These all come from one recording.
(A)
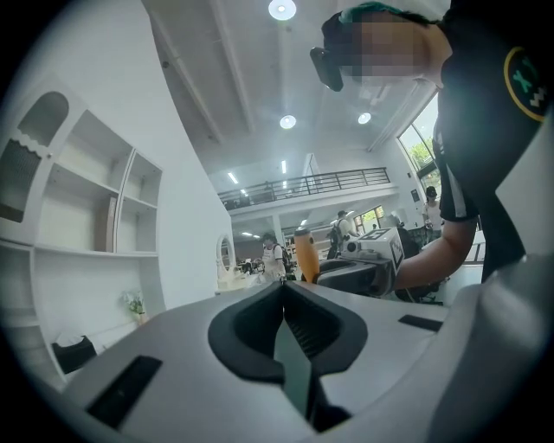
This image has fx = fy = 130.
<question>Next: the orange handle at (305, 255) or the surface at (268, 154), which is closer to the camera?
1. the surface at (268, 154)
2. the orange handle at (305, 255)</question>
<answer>2.</answer>
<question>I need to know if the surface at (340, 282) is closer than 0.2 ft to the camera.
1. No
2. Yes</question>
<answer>1.</answer>
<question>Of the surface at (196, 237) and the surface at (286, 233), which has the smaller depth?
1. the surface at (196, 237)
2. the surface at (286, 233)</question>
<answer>1.</answer>
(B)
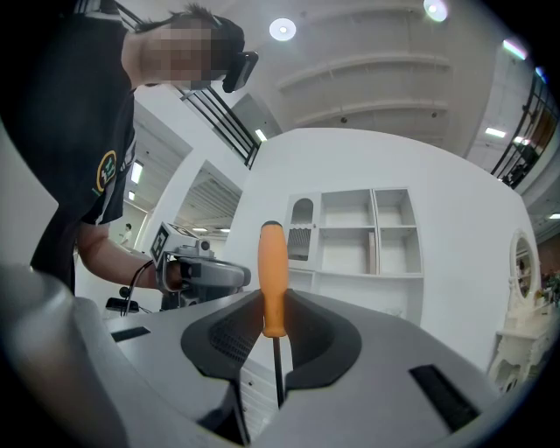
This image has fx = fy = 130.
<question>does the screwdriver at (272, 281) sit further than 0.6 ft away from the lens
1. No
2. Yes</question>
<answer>1.</answer>
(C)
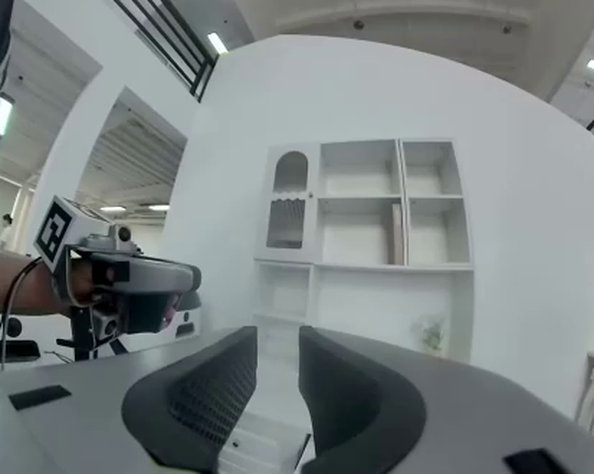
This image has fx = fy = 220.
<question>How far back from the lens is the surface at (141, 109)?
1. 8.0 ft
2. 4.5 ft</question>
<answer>2.</answer>
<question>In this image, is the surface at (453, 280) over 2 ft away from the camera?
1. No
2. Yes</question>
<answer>2.</answer>
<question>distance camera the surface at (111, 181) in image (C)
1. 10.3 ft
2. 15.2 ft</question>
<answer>1.</answer>
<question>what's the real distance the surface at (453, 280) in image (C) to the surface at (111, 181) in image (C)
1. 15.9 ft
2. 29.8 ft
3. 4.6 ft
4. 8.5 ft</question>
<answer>1.</answer>
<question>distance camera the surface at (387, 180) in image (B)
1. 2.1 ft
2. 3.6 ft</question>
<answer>2.</answer>
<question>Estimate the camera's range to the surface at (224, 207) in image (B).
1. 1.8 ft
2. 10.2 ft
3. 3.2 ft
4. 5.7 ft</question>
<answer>2.</answer>
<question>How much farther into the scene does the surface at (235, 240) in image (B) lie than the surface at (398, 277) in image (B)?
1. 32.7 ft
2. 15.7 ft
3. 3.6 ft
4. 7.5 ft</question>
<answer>3.</answer>
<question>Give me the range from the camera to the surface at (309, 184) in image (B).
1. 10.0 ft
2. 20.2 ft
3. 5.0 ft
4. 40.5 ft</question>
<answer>3.</answer>
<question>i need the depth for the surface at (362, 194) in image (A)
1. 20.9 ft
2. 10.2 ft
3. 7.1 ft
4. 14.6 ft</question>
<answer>4.</answer>
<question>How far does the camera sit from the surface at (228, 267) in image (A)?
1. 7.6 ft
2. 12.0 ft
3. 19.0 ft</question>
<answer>1.</answer>
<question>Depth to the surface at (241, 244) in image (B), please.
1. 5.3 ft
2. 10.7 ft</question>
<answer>1.</answer>
